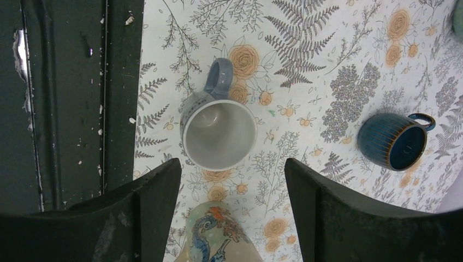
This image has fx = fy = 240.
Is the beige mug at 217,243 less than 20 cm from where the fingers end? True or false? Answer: true
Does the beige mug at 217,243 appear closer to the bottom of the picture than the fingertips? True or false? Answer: true
